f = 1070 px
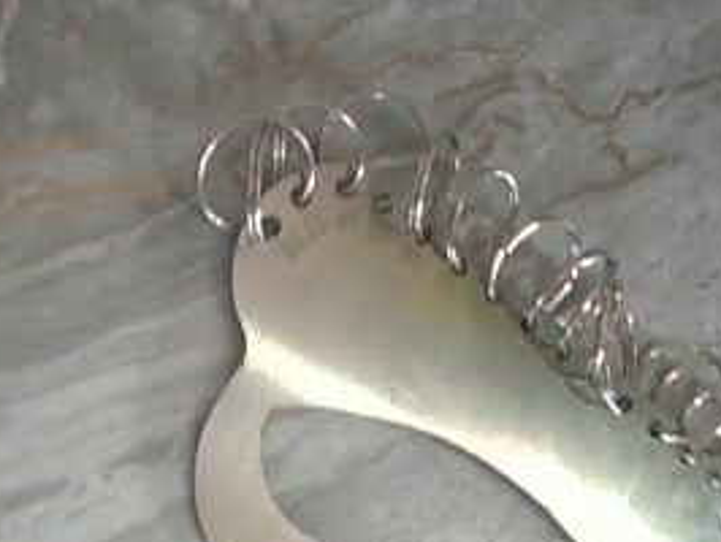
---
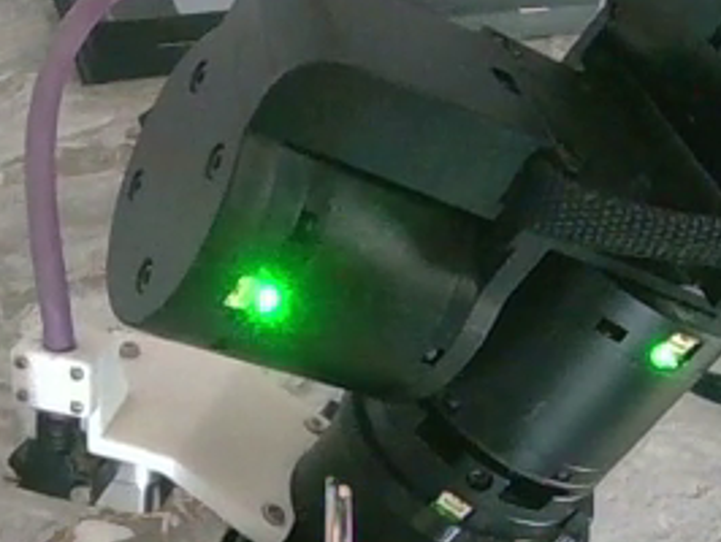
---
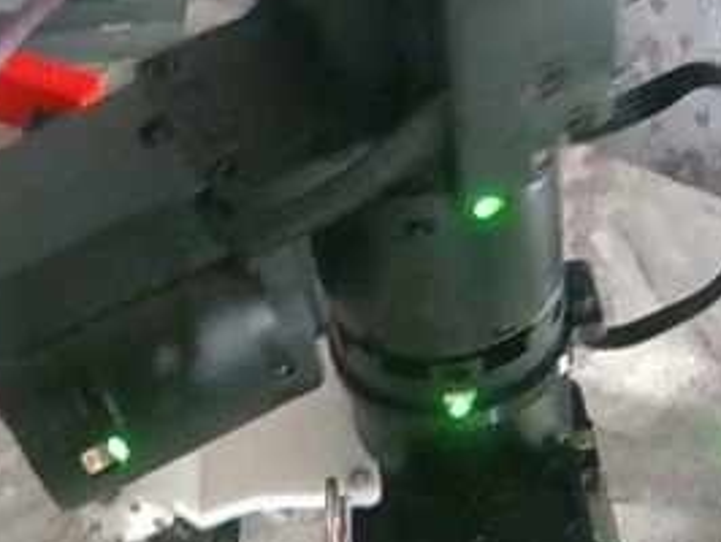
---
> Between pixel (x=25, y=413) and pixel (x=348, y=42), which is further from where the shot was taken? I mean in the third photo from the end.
pixel (x=348, y=42)
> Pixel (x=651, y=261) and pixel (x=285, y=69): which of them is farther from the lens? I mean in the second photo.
pixel (x=651, y=261)
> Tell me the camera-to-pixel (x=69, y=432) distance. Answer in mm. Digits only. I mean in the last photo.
192
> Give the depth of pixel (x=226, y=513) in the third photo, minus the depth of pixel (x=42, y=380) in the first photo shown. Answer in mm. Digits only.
102
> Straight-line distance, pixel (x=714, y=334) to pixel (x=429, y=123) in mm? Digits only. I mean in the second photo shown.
65
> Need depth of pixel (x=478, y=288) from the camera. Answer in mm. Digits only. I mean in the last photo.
220
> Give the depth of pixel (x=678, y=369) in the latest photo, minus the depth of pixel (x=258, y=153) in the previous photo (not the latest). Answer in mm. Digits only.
371
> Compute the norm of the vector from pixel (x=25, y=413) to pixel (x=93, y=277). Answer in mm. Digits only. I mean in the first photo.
26
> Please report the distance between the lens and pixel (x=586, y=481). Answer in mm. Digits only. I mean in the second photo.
219
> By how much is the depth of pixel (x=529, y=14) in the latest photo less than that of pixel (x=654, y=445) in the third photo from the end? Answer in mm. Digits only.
79
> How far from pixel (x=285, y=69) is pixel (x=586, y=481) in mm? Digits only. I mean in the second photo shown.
110
